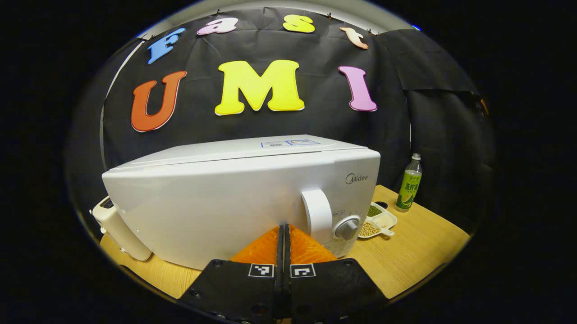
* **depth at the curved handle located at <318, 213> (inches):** 4.5
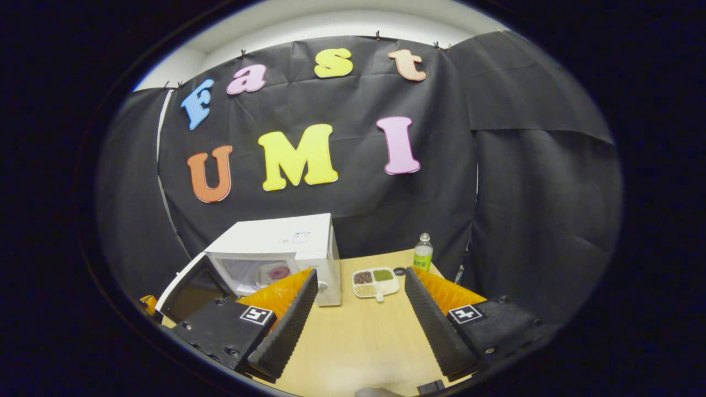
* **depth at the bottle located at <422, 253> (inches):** 20.2
